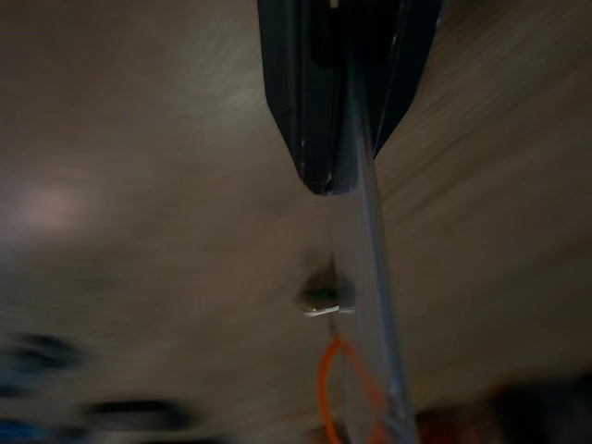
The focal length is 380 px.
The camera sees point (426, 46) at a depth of 6.7 centimetres.
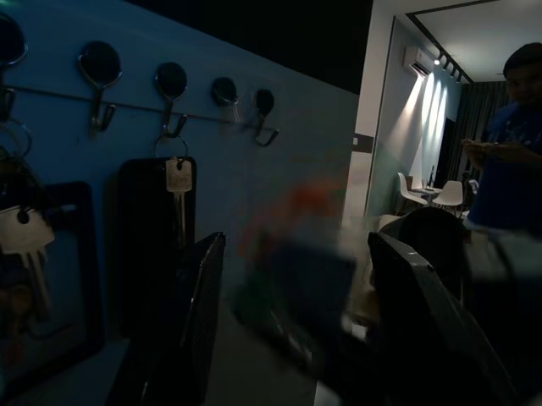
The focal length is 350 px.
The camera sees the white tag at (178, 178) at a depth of 20.9 centimetres.
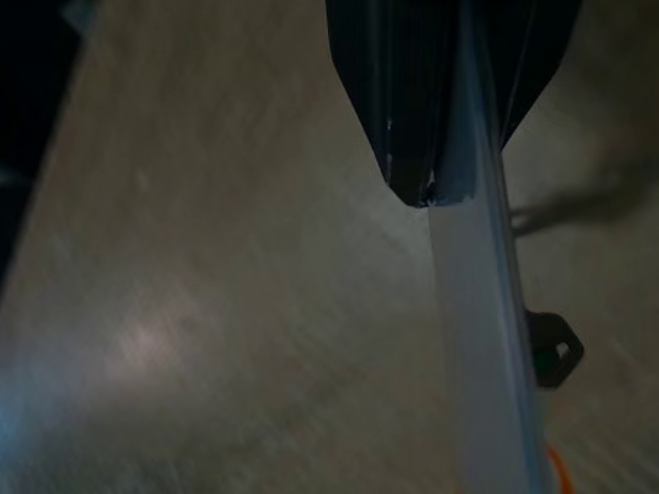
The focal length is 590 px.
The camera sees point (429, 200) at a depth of 9.5 centimetres.
